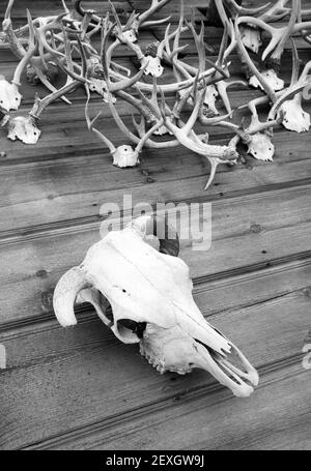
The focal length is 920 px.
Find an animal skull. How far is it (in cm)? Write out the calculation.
Pixel: (150, 304)
Opposite edges: (88, 251), (252, 389)
Span in pixels = √((252 − 88)² + (389 − 251)²) = 214 px
Real span ≈ 43.3 cm
Distance = focal length × real span ÷ span in pixels = 920 × 43.3 ÷ 214 = 186.1 cm
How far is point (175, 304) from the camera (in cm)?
185.3
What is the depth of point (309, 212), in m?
2.439
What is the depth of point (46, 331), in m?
1.962
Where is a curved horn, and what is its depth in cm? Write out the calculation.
Pixel: (68, 295)
Opposite edges: (62, 326), (76, 267)
Span in pixels = √((76 − 62)² + (326 − 267)²) = 61 px
Real span ≈ 12.4 cm
Distance = focal length × real span ÷ span in pixels = 920 × 12.4 ÷ 61 = 187.0 cm
